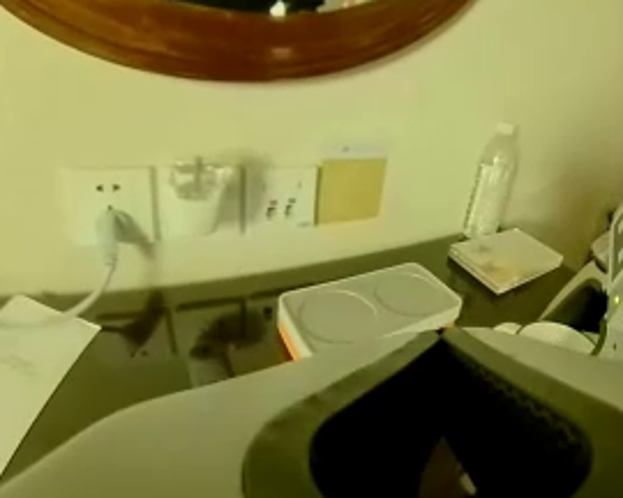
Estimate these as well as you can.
How far apart, point to point, are the surface at <582, 208> and the surface at <331, 222>?
a: 53.6 inches
b: 32.7 inches
b
Camera-wise, the surface at <582, 208> or the surface at <407, 47>, which is closer?
a: the surface at <582, 208>
b: the surface at <407, 47>
b
What's the camera depth reading for the surface at <331, 222>?
a: 19.6 inches
b: 38.5 inches
a
